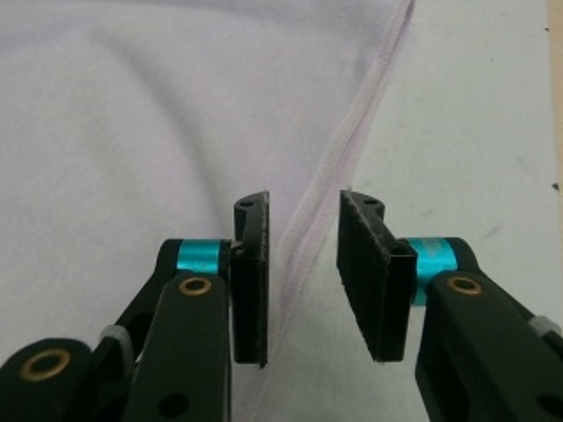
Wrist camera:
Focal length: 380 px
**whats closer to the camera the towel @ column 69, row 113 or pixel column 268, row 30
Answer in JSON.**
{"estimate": "towel @ column 69, row 113"}

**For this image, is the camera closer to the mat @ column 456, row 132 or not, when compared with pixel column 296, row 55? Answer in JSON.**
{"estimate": true}

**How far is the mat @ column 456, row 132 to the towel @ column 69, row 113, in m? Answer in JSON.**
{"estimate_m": 0.194}

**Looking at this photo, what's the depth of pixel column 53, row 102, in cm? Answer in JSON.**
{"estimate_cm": 20.4}

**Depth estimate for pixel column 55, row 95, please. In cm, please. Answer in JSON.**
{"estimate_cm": 20.8}

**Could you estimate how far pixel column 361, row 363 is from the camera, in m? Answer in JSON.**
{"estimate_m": 0.117}

